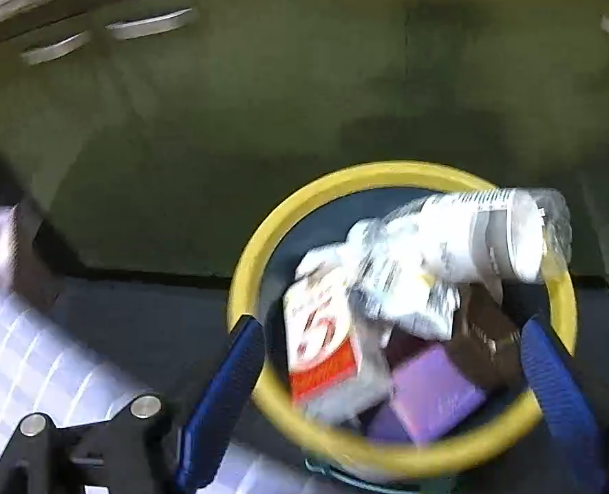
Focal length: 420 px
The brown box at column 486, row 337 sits 26.0cm from the camera.
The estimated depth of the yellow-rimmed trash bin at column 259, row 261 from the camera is 29.9cm.
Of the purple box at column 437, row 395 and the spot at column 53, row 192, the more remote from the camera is the spot at column 53, row 192.
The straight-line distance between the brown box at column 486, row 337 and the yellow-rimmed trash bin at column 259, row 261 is 16.4cm.
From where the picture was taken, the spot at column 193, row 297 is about 107.0cm away.
